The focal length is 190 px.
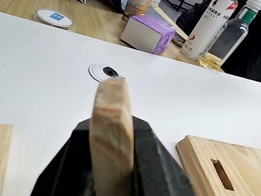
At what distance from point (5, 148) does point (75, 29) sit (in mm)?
350

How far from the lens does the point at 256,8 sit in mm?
538

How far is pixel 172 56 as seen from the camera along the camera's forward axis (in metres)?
0.589

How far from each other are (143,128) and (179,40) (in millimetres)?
686

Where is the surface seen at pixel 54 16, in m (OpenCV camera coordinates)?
(-0.172, -0.185, 0.423)

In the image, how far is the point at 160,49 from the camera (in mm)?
527

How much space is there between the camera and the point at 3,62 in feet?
0.785

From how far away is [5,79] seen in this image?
0.221 metres

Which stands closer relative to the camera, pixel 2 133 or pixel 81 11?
pixel 2 133

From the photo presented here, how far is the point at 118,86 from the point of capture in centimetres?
7.0

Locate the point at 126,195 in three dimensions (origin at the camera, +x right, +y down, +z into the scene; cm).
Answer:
(-0.1, 3.2, 6.2)

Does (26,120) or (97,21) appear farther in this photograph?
(97,21)

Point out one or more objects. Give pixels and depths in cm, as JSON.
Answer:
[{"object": "thin wooden crossbar", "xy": [112, 108], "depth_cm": 5.7}]

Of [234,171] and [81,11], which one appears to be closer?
[234,171]

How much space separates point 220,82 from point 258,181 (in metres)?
0.316

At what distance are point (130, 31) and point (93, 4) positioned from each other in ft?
0.754

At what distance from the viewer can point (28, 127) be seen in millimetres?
188

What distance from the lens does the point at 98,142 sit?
0.056m
